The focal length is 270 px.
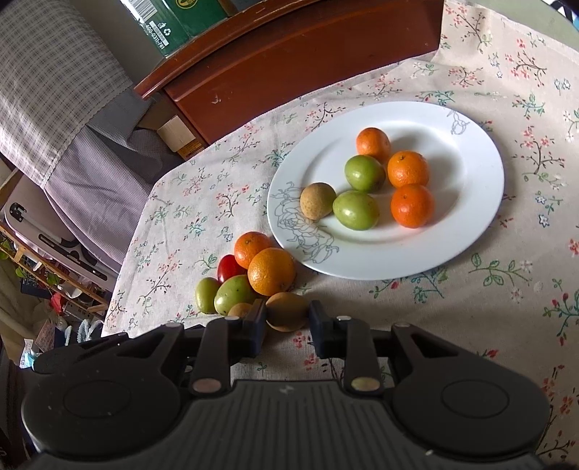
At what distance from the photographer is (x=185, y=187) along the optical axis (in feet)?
1.285

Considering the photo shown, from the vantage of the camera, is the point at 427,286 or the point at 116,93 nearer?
the point at 427,286

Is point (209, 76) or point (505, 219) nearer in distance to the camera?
point (505, 219)

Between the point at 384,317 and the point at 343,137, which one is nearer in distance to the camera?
the point at 384,317

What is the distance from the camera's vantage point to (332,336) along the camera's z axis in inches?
3.81

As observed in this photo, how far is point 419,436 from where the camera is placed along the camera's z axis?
3.8 centimetres

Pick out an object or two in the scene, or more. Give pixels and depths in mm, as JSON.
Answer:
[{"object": "round tan-brown longan", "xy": [287, 311], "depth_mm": 141}]

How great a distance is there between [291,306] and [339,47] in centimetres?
33.4

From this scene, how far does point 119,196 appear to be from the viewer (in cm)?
54.3

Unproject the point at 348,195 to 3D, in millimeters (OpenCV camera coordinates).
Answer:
(43, -33, 182)

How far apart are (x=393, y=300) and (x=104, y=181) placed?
622 mm

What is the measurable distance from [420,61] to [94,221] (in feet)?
2.438

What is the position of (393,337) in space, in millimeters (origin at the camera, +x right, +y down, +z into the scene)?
(37, 33, 85)

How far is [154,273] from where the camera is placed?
0.300 m

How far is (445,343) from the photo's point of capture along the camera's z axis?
69 millimetres

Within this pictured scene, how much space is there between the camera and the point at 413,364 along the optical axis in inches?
2.42

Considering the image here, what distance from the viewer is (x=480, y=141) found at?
16.6 cm

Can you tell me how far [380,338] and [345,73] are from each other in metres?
0.359
